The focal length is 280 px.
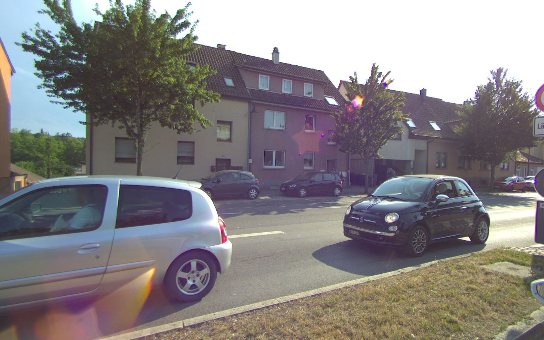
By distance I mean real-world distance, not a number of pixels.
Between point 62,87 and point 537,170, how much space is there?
1990 inches

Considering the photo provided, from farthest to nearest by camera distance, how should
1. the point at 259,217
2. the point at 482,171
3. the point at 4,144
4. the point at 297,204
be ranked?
the point at 482,171
the point at 4,144
the point at 297,204
the point at 259,217

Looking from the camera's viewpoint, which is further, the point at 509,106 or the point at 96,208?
the point at 509,106

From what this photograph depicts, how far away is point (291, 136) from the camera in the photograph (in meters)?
20.8

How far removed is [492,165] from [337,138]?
2515 centimetres

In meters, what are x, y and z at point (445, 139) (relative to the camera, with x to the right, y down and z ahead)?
(17.51, -3.18, 28.50)

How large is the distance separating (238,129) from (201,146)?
8.98 ft

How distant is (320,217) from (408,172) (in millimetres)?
20778

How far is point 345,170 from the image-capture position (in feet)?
76.6

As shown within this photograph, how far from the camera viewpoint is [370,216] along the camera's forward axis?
547 centimetres

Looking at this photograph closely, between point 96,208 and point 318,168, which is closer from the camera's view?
point 96,208

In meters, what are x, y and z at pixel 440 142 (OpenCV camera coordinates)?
(16.96, -2.85, 28.44)

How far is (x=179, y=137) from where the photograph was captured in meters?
17.1

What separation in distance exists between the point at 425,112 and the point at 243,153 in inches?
886

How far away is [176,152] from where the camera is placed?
684 inches

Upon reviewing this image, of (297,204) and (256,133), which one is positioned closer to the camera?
(297,204)

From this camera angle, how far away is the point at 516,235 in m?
7.01

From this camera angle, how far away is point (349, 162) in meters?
26.9

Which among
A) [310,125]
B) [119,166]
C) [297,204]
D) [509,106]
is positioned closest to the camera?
[297,204]

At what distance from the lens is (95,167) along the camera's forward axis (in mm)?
15204

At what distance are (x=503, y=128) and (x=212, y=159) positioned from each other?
24.4 meters

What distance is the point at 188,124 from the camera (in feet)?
46.4

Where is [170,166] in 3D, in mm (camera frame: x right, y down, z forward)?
(-6292, -312, 16944)
